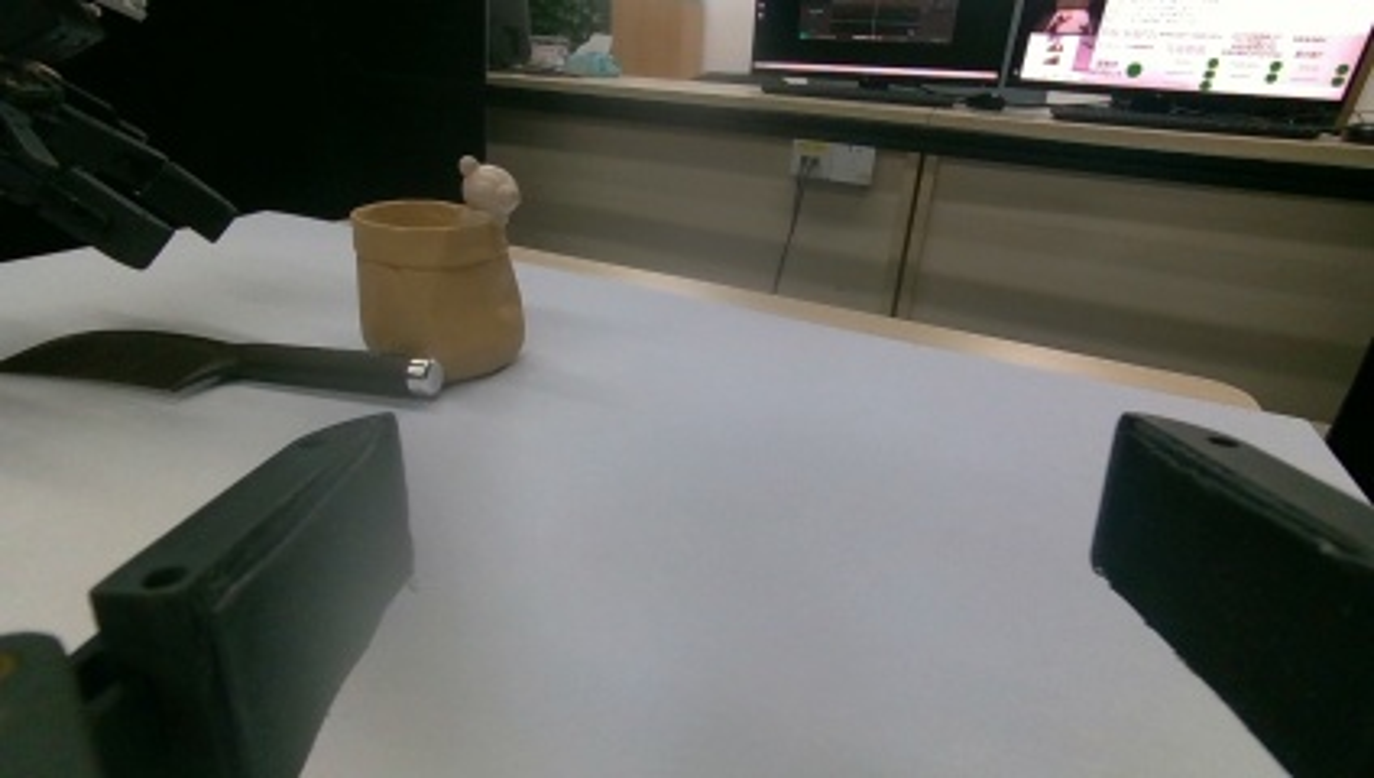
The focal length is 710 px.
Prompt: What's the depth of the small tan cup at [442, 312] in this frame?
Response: ~33.9 centimeters

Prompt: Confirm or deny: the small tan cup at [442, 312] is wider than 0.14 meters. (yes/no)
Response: no

